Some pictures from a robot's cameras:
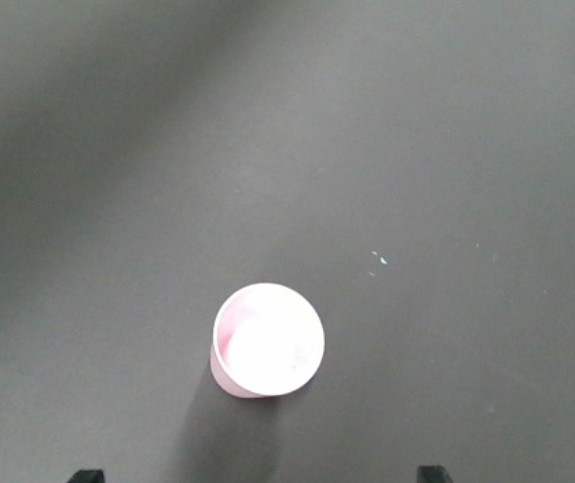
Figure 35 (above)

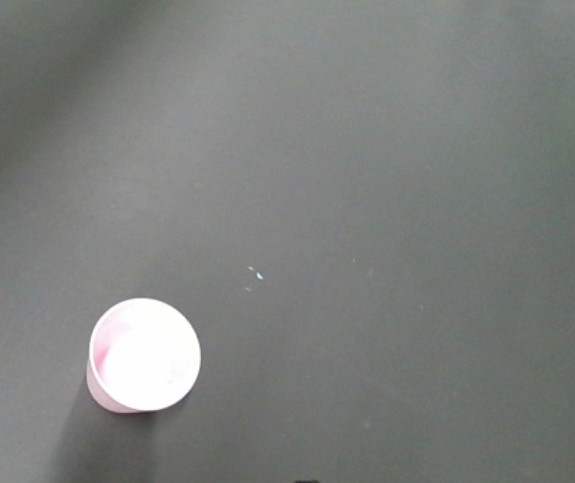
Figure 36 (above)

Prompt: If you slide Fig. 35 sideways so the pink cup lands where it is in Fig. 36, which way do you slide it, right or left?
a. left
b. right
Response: a

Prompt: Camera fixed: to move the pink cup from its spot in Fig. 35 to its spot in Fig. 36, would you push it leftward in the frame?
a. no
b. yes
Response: b

